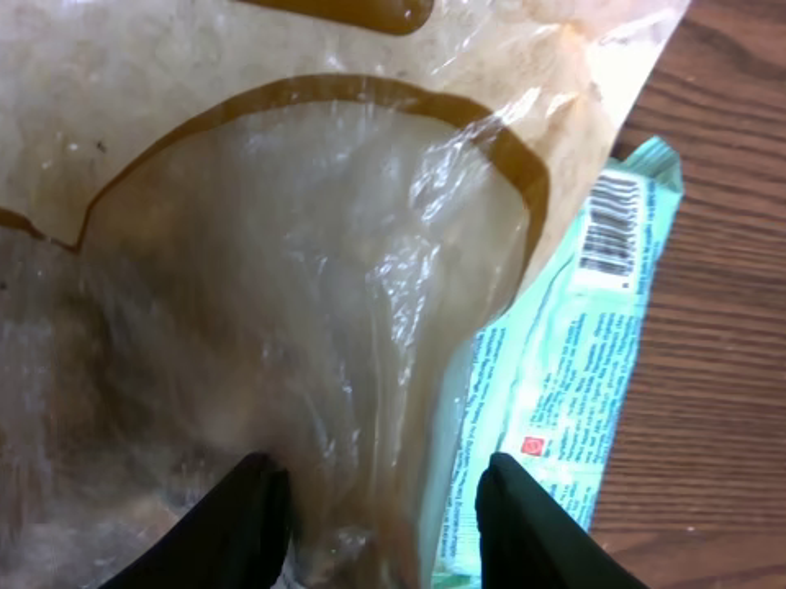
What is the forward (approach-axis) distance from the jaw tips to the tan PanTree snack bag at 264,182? approx. 3.6 cm
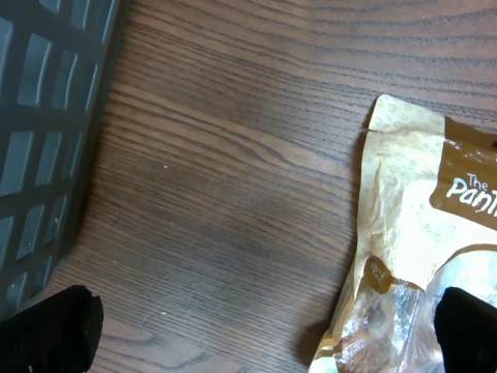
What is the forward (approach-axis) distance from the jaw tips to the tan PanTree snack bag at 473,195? approx. 10.0 cm
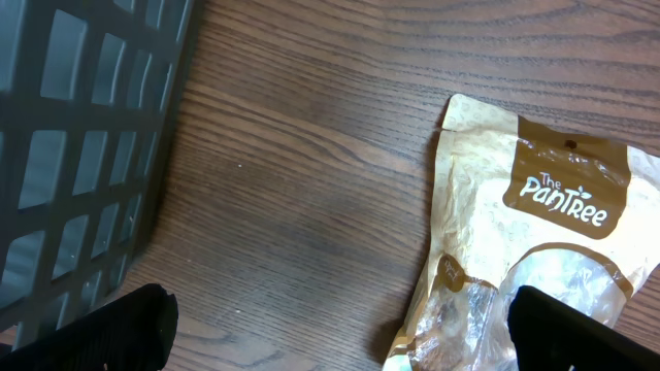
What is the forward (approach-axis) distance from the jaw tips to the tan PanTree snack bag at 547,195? approx. 10.0 cm
